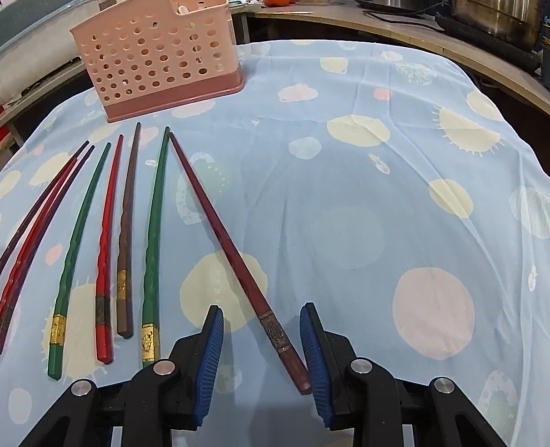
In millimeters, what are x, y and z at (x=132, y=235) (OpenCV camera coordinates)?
(-94, 7, 169)

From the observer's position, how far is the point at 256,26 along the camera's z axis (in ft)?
2.573

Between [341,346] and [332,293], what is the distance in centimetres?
4.4

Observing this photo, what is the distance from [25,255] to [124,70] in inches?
8.91

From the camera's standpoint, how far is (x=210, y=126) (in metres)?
0.246

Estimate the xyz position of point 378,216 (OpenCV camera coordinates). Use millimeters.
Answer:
(60, -5, 157)

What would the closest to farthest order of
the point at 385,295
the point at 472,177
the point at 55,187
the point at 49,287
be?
the point at 385,295, the point at 49,287, the point at 472,177, the point at 55,187

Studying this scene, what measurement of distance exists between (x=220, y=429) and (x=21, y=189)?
35.3 centimetres

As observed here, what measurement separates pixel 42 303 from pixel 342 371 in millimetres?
192

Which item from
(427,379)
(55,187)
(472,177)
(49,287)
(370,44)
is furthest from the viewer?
(370,44)

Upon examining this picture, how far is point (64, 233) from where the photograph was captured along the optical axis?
181 mm

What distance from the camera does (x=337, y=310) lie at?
12.4cm

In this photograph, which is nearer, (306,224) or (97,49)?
(306,224)

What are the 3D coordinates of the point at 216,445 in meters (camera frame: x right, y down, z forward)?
(-0.023, 0.090, 0.087)

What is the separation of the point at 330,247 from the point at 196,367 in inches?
3.69

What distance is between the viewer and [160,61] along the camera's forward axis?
0.257 metres

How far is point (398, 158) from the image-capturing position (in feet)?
0.613

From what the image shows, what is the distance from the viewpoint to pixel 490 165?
17.4 cm

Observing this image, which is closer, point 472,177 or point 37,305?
point 37,305

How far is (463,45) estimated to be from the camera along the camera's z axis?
419 millimetres

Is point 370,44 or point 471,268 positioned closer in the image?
point 471,268

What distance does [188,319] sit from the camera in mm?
129

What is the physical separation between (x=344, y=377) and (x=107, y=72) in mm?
366
